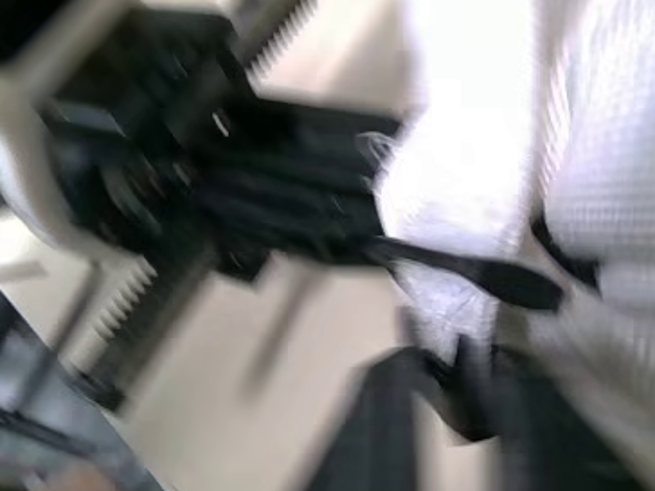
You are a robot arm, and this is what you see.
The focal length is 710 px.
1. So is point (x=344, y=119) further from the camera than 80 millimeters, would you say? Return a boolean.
True
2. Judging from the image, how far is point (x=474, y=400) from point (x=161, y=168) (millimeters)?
89 millimeters.
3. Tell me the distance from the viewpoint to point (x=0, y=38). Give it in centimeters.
14.0 centimeters.
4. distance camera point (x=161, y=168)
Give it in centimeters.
15.2 centimeters.
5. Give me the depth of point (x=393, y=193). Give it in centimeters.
11.9 centimeters.
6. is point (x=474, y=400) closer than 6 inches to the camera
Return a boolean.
True
